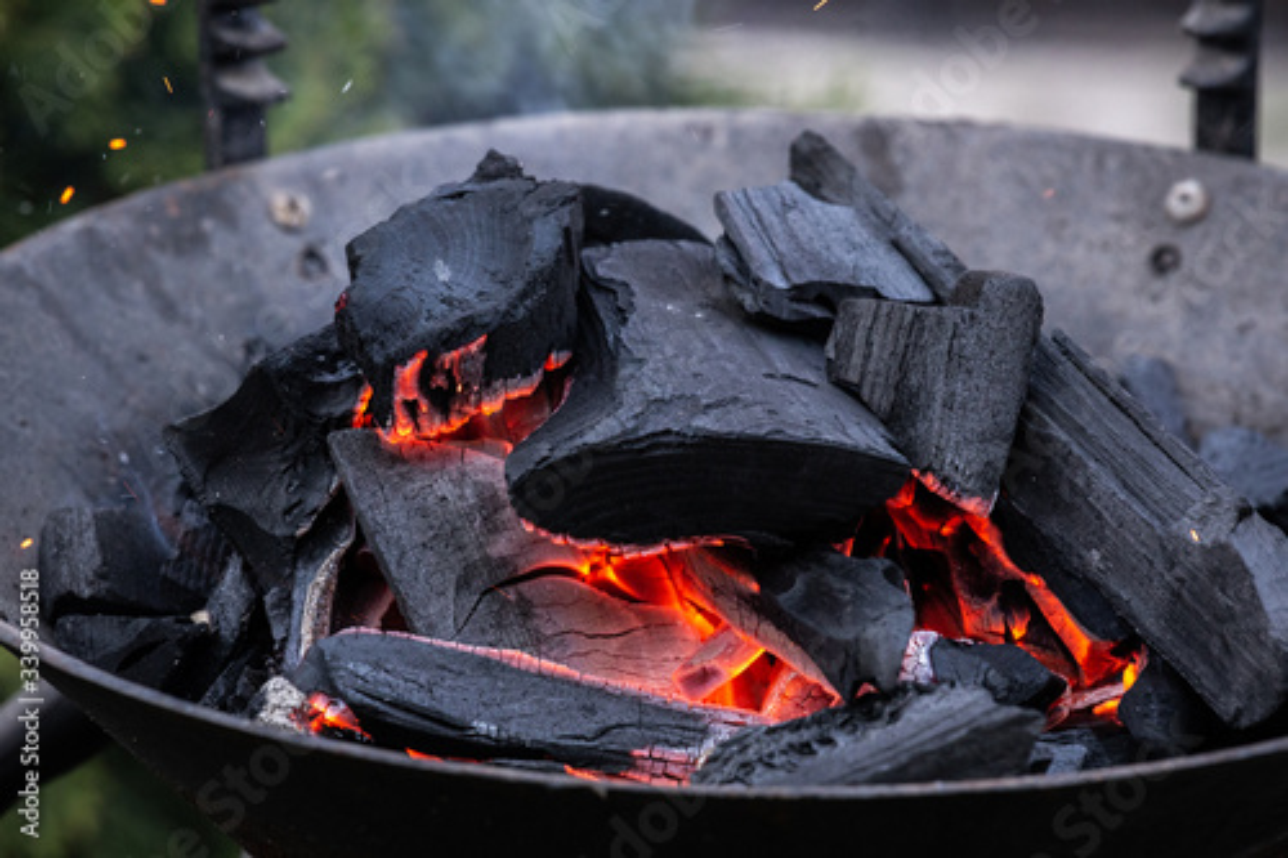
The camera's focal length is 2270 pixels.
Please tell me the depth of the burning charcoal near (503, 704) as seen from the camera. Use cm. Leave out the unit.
75.3
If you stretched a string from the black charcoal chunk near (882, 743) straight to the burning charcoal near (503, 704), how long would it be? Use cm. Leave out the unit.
13.2
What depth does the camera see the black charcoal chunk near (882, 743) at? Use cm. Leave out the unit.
69.7
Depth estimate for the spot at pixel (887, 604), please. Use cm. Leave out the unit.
74.9
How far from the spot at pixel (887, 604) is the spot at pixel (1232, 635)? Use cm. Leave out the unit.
11.7
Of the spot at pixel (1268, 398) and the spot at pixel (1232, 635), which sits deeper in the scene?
spot at pixel (1268, 398)
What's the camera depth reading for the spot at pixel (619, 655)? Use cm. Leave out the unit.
81.3
